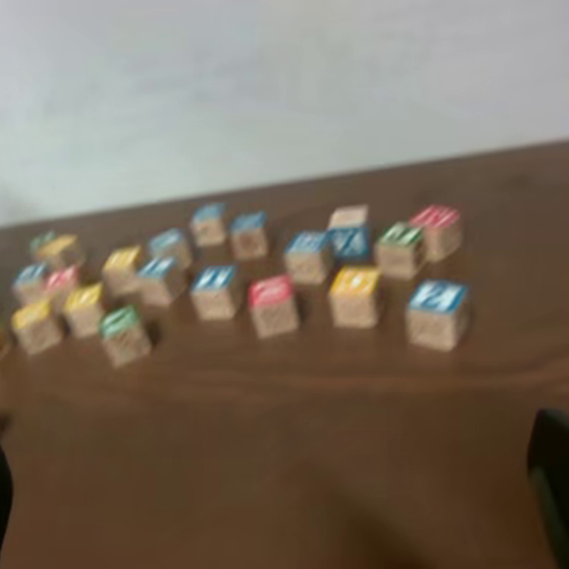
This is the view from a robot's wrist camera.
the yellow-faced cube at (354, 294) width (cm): 3.3
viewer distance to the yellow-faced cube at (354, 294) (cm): 35.6
